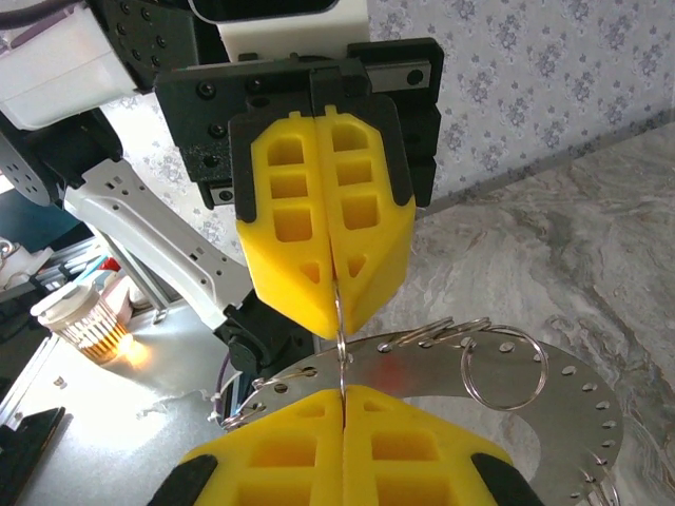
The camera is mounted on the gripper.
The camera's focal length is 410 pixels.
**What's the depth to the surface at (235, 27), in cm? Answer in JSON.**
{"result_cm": 14.8}

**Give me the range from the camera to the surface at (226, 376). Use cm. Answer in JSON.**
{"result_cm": 57.3}

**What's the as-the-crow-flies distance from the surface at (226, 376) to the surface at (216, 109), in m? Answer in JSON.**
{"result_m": 0.498}

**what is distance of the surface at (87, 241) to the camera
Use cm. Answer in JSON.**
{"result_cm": 119.4}

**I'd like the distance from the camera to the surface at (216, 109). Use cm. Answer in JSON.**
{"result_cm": 14.2}

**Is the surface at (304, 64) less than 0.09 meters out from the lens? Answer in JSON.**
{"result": false}

